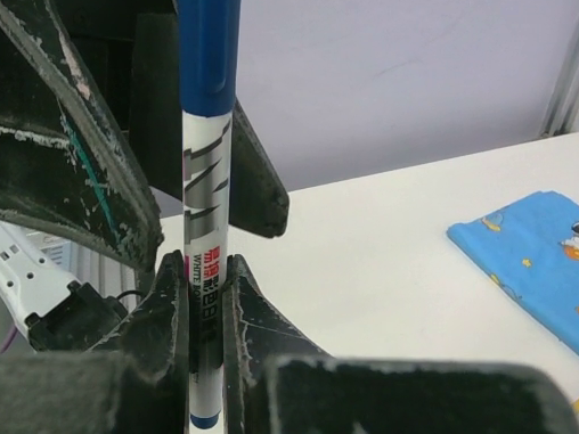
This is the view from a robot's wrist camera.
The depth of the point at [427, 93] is 786 millimeters.
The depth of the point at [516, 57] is 789 millimeters.
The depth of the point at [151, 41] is 157 millimeters.
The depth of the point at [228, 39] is 85 millimeters.
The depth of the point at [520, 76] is 816 millimeters.
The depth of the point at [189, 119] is 95 millimeters.
